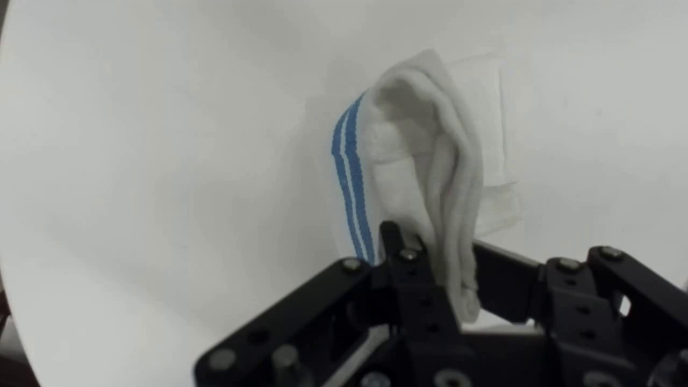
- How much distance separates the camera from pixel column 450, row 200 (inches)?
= 5.5
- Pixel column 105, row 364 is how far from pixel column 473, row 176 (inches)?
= 13.3
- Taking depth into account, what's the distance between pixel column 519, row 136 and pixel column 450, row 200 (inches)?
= 9.2
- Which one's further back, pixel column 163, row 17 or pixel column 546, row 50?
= pixel column 546, row 50
